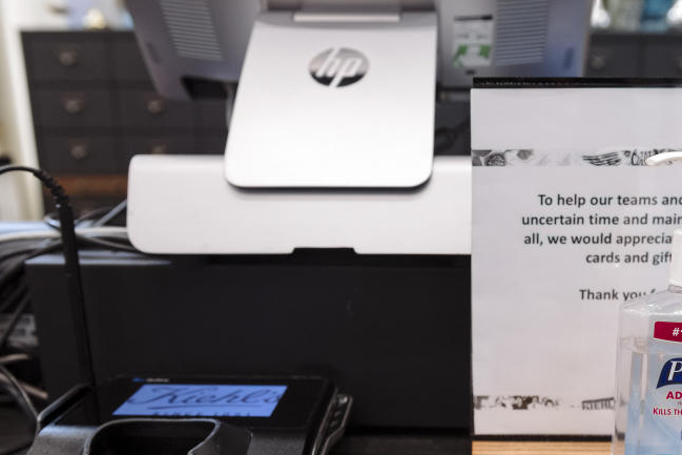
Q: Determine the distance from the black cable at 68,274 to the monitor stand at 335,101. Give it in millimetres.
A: 200 millimetres.
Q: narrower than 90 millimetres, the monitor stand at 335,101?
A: Nope.
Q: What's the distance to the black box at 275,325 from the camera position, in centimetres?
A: 57.8 centimetres.
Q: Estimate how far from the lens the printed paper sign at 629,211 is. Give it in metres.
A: 0.506 metres.
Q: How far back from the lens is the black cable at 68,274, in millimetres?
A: 544 millimetres.
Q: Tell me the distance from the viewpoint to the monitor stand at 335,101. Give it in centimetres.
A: 59.9 centimetres.
